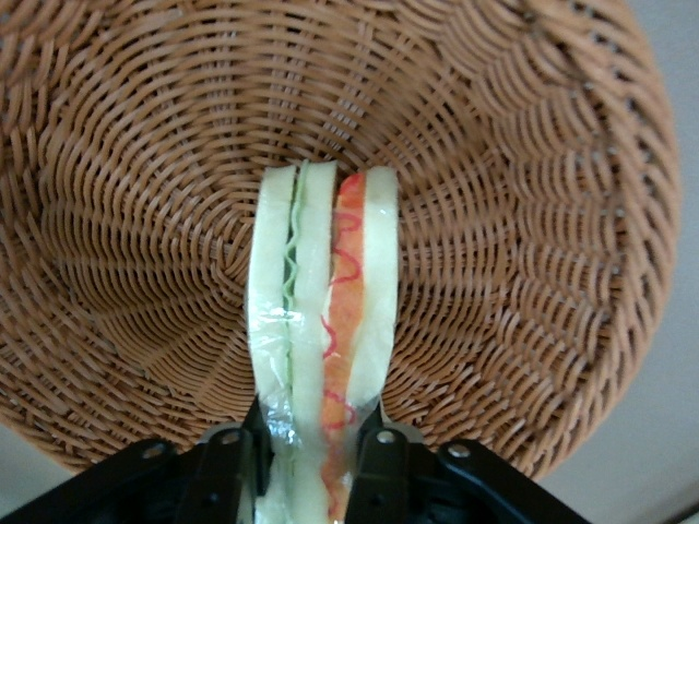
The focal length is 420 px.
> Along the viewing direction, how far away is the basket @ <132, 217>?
The depth is 0.189m.
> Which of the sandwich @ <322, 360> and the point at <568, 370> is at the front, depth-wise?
The sandwich @ <322, 360> sits closer.
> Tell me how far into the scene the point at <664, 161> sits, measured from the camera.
0.120m from the camera.
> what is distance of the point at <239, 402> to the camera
Approximately 0.240m.
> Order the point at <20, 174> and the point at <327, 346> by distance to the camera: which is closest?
Closer: the point at <327, 346>
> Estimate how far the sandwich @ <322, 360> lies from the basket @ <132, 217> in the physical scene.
Best guess: 0.122m.
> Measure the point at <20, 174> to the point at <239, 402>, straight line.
It comes to 0.152m.
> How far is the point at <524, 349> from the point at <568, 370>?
roughly 0.023m
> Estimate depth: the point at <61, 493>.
Roughly 0.094m from the viewpoint.
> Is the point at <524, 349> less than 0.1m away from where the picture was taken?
no
